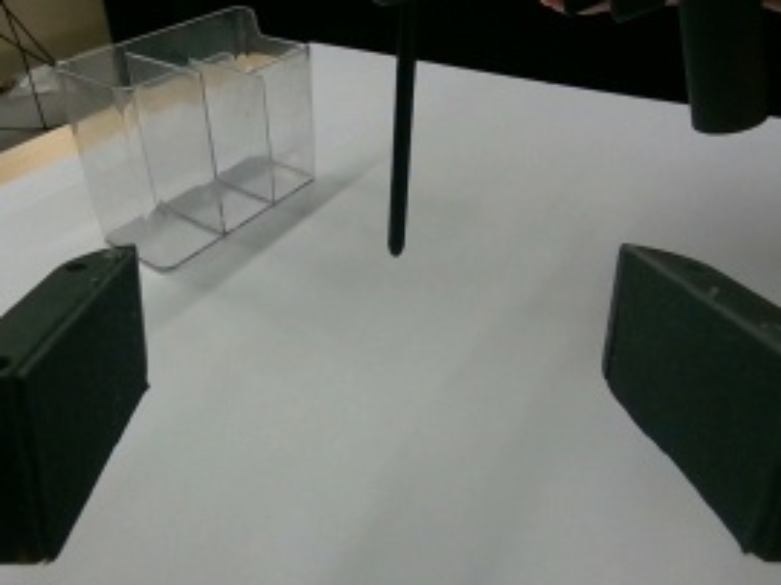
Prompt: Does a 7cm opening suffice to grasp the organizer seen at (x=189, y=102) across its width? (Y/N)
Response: N.

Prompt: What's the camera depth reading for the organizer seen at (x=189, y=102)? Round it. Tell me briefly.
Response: Roughly 30cm from the viewpoint.

